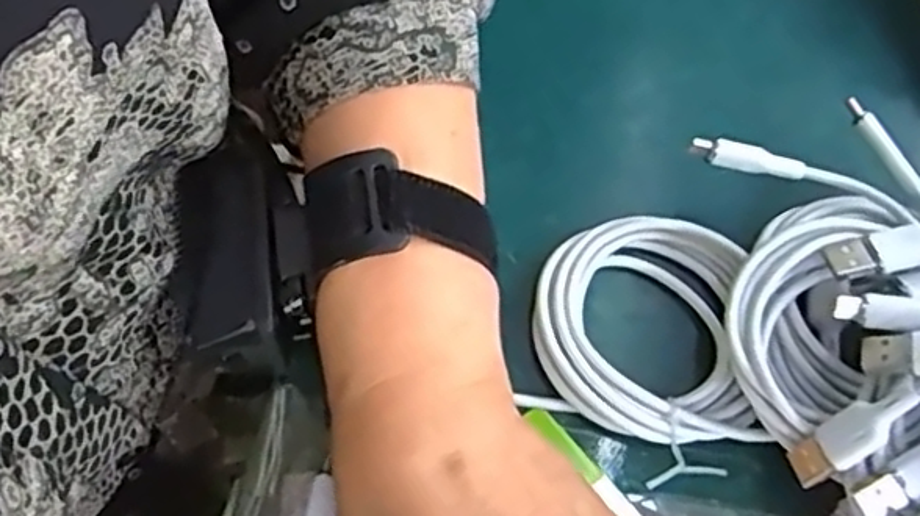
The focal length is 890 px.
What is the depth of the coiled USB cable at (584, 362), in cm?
31.3
